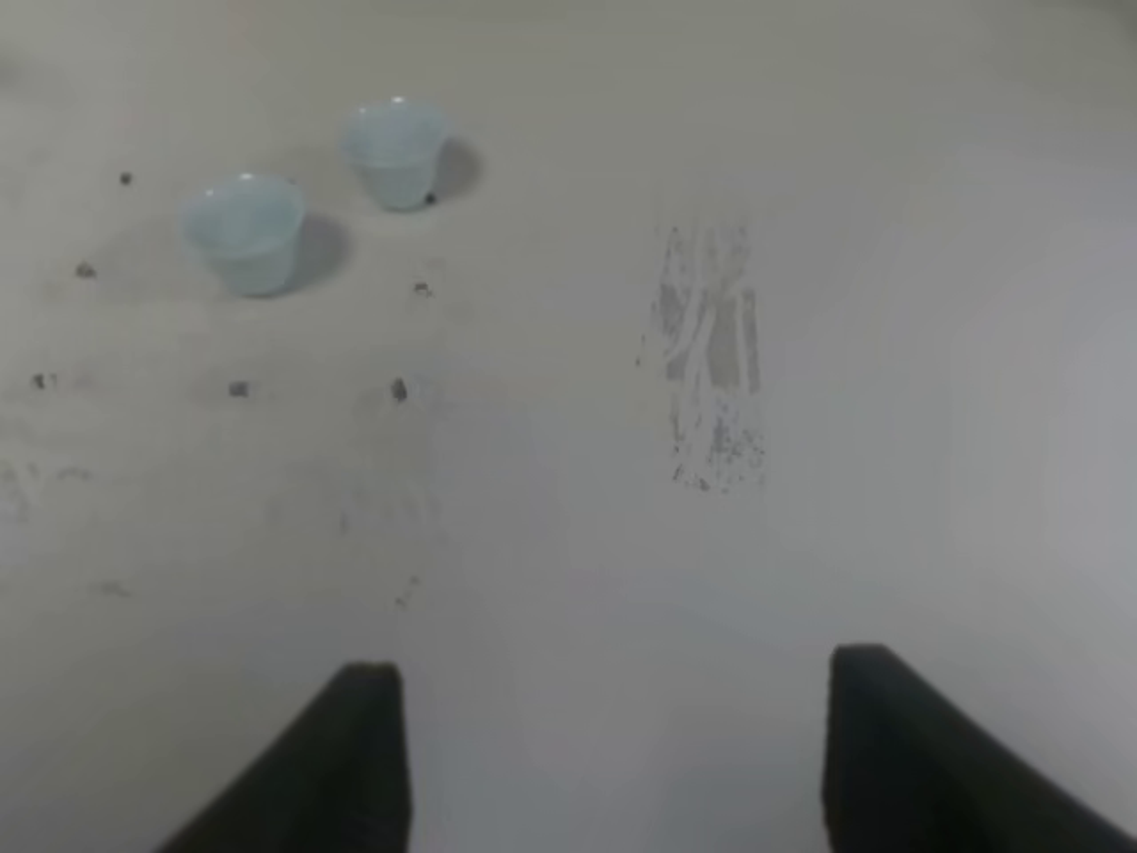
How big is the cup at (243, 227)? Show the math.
Actual span ≈ 5.6 cm
Edges: (243, 175), (243, 295)
Span in the image = 295 − 175 = 120 px
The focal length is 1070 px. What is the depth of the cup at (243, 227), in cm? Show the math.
Distance = focal length × actual span ÷ span in the image = 1070 × 5.6 ÷ 120 = 49.9 cm
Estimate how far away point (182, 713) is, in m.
0.383
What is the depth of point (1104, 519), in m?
0.432
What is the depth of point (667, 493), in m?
0.441
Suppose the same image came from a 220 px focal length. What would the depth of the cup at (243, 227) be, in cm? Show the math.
Distance = focal length × actual span ÷ span in the image = 220 × 5.6 ÷ 120 = 10.3 cm
